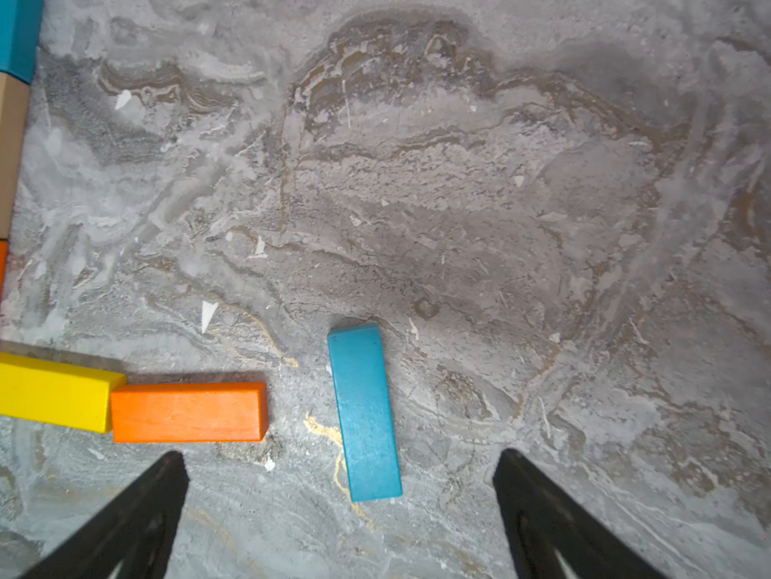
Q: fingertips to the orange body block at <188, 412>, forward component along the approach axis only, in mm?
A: around 74 millimetres
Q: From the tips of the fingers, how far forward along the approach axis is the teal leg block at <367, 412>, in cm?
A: around 6.9 centimetres
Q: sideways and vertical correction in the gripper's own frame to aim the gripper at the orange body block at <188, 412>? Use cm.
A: 9.1 centimetres left; 5.7 centimetres down
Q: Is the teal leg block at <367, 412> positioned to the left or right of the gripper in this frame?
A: right
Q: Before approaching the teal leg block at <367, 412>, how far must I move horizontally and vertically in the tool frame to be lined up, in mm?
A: 12 millimetres right; 51 millimetres down
